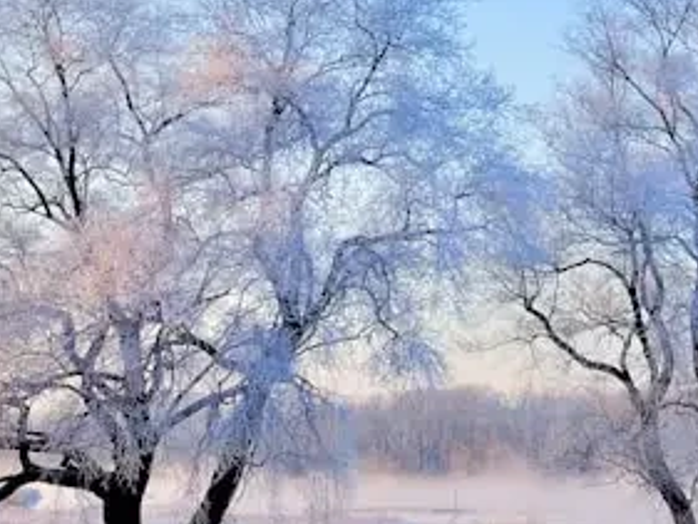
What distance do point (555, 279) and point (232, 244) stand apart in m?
6.97

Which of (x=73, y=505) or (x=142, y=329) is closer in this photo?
(x=142, y=329)

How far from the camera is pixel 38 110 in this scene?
20.7m

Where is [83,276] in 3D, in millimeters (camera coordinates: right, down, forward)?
(-3786, 209, 18579)

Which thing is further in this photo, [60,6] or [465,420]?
[465,420]

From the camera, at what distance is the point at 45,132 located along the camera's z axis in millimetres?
20630

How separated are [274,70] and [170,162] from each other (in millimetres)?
2073

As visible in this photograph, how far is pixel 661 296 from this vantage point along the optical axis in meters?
22.3

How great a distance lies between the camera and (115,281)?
1840 centimetres

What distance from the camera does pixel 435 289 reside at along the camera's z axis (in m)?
19.2

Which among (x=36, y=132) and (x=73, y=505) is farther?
(x=73, y=505)

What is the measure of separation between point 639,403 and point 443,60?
7065mm

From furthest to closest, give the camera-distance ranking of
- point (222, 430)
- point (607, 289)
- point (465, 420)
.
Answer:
point (465, 420) → point (607, 289) → point (222, 430)

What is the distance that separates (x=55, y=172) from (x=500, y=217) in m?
7.14

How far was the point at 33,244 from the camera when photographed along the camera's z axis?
20.7m

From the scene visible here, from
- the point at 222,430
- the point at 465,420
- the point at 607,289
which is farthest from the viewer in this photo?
the point at 465,420

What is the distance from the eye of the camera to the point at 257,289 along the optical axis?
729 inches

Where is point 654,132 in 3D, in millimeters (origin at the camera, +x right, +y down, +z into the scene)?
(5191, -2191, 22960)

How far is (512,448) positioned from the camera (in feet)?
88.8

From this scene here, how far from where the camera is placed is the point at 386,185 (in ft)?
63.6

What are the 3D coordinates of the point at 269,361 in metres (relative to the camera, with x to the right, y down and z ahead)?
(-1.10, 1.37, 18.08)

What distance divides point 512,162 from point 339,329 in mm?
3580

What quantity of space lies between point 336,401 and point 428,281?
2173mm
